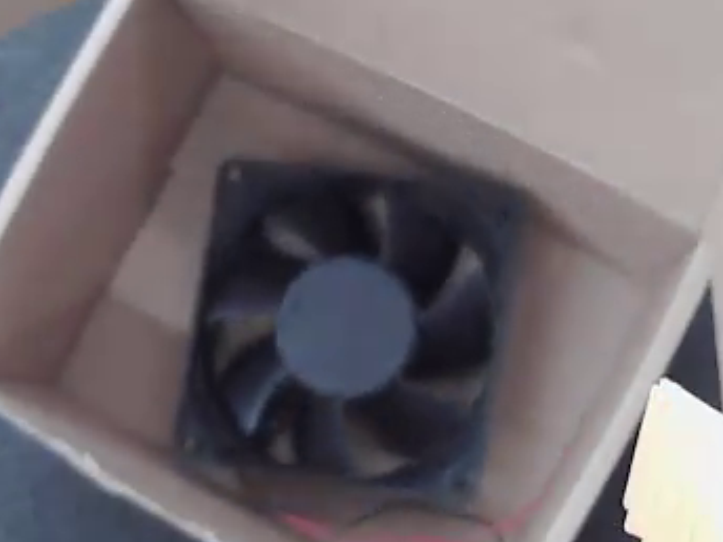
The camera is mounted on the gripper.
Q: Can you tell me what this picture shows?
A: A dark square cooling fan sits inside an open cardboard box, with red and black wires near its lower edge.
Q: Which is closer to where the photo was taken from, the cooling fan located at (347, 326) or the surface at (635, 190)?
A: The surface at (635, 190)
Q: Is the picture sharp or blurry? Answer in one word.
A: Blurry
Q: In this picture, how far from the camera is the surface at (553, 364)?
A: ~363 millimetres
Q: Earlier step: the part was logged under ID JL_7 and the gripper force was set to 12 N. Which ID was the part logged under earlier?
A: JL_7
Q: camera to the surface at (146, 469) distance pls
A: ~323 millimetres
